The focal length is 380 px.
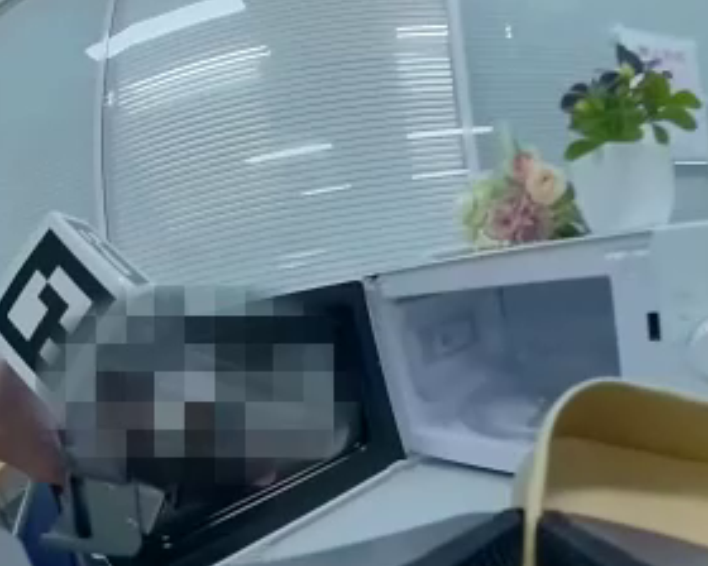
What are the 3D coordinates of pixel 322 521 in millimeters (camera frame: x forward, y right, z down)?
(404, -53, 259)

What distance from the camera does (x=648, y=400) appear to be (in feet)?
0.355

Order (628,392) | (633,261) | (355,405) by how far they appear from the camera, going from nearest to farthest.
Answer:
(628,392)
(633,261)
(355,405)

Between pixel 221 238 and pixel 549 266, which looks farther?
pixel 221 238

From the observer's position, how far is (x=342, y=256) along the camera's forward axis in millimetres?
1081

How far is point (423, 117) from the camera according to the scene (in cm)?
103.2

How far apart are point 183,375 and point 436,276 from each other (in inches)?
10.32

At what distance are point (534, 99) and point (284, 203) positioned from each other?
2.482 feet

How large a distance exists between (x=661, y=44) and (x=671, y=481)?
1447 mm

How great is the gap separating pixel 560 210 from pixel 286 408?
1.181 ft

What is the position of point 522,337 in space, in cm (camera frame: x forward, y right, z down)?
(59.7, 27.6, 9.2)

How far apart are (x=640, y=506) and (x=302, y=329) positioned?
1.229ft

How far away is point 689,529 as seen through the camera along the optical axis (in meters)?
0.094

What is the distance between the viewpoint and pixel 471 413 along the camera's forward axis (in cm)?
47.0

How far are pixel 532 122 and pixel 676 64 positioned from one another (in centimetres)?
59.7

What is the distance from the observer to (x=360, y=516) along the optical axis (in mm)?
392

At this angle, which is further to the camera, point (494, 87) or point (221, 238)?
point (221, 238)

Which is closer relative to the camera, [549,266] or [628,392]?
[628,392]

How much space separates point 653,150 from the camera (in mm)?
221

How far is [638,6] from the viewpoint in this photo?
899 mm

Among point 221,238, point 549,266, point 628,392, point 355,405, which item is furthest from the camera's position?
point 221,238

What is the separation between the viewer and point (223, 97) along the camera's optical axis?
1136mm

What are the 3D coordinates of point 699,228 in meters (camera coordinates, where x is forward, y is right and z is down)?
(0.163, 0.198, -0.040)
